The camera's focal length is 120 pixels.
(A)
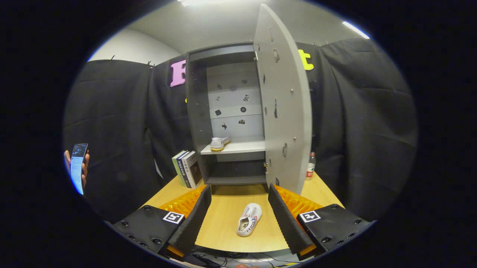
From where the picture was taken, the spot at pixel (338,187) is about six hundred fourteen millimetres away.
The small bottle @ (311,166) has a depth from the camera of four hundred sixty-one millimetres.
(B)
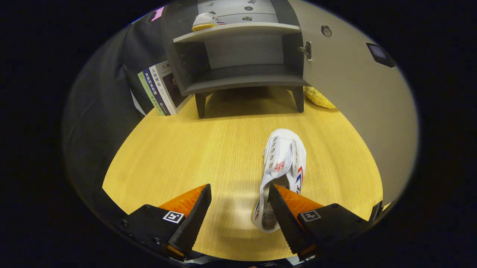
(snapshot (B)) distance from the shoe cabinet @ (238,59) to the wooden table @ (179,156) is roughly four hundred ninety-nine millimetres
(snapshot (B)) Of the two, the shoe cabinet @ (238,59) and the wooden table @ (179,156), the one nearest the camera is the wooden table.
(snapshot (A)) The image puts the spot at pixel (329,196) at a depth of three hundred thirty-five millimetres.
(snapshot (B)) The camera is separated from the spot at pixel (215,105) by four hundred thirty-six millimetres.
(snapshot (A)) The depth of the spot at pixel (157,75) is six hundred sixty-seven millimetres.
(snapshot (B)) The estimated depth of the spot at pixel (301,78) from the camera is two hundred eighty millimetres.
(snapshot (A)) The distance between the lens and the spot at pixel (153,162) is eight hundred nine millimetres.
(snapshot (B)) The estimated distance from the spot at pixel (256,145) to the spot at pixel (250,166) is sixty-four millimetres.
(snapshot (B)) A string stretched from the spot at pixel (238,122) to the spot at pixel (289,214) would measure three hundred eleven millimetres.
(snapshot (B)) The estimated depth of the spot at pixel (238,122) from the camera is three hundred fifty-six millimetres.
